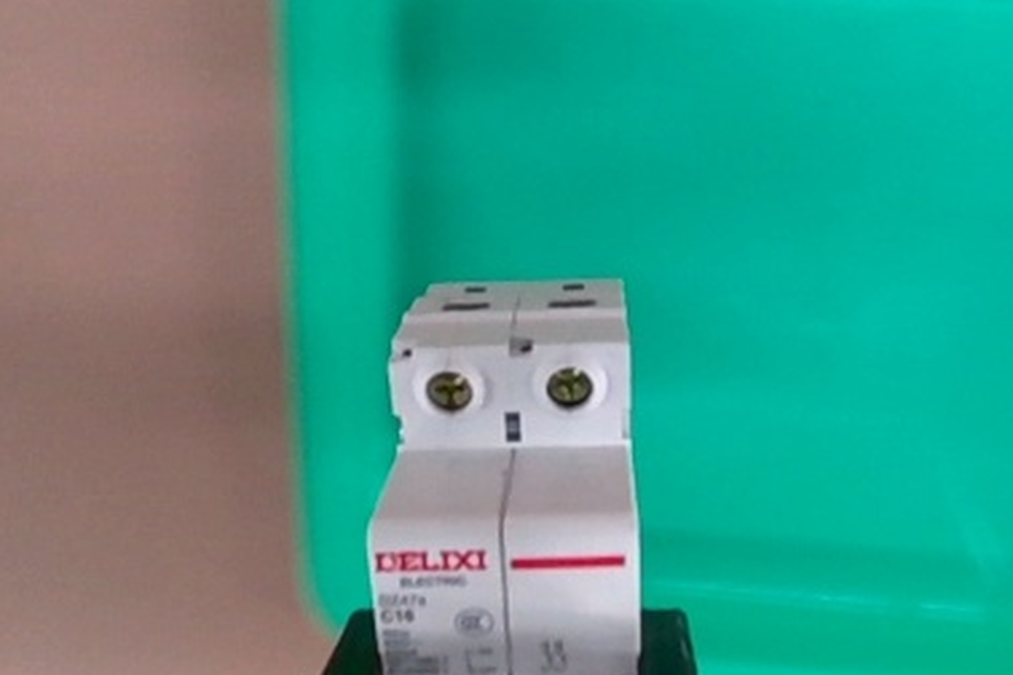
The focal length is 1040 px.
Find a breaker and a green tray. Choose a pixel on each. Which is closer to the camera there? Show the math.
Breaker: at (515, 537), depth ≈ 13.7 cm
Green tray: at (928, 312), depth ≈ 33.5 cm
Compare the depths: 13.7 < 33.5
Answer: breaker
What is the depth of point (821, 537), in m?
0.368
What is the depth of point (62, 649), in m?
0.411
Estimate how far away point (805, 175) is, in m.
0.322
